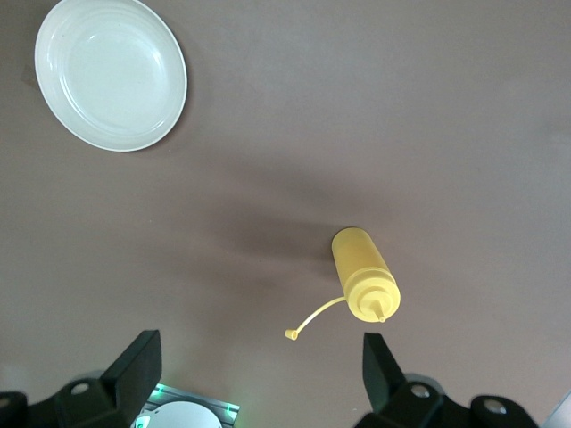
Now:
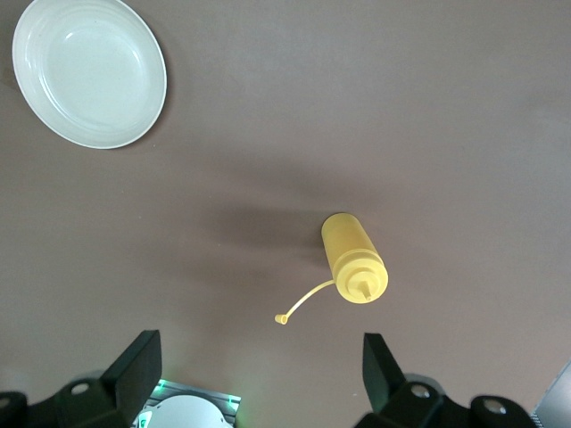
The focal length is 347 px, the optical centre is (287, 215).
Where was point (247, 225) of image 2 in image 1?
[258, 234]
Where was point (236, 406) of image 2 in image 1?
[235, 414]
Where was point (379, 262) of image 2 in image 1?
[392, 282]
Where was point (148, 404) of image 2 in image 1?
[146, 408]
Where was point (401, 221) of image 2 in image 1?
[412, 239]
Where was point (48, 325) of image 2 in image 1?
[51, 324]
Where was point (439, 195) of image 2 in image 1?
[451, 215]
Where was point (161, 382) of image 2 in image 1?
[159, 386]
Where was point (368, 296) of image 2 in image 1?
[380, 316]
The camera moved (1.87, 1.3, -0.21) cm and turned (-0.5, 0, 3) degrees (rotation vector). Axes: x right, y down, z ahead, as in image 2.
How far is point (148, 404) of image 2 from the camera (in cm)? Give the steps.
Same point in image 1: (146, 408)
Lens distortion: small
Corrected for the turn = (146, 408) rotated by (0.5, 0, -3) degrees = (157, 411)
Disparity in x = 157 - 148 = 9 px, too small to triangulate
Estimated depth ≈ 65.2 cm
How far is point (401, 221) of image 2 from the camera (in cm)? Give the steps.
Same point in image 1: (412, 239)
Lens distortion: small
Corrected for the turn = (412, 239) rotated by (0.5, 0, -3) degrees = (413, 229)
Disparity in x = 413 - 401 = 12 px
Pixels from centre = 413 - 287 = 126 px
Depth = (focal length × move right - pixels from centre × move ahead) / disparity = (347 × 1.87 - 126 × (-0.21)) / 12 = (648.89 - (-26.46)) / 12 = 675.35 / 12 = 56.3 cm
